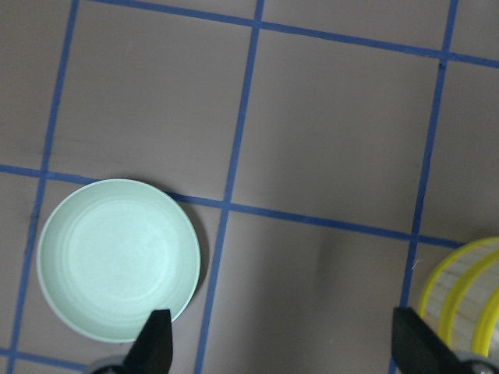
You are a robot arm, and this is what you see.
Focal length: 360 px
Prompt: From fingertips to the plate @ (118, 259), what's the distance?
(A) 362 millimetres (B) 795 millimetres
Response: (A)

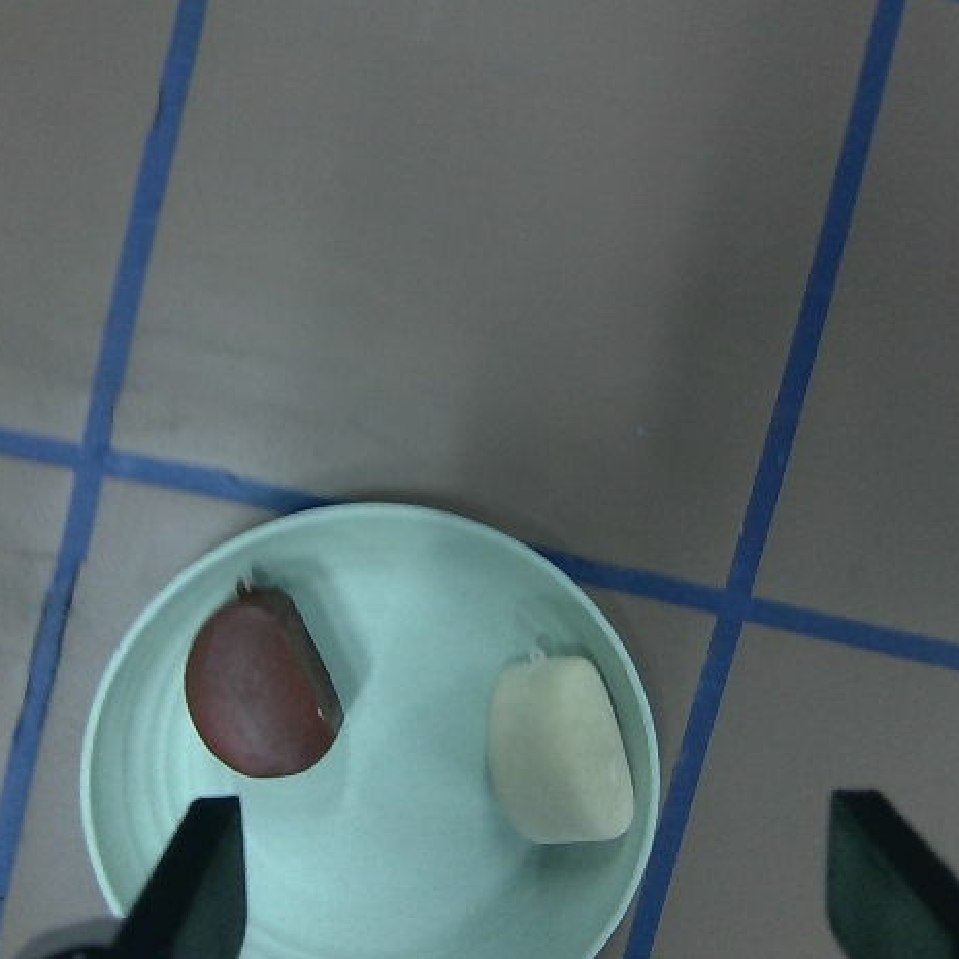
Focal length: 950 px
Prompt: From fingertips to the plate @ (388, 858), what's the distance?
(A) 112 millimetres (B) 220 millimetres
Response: (B)

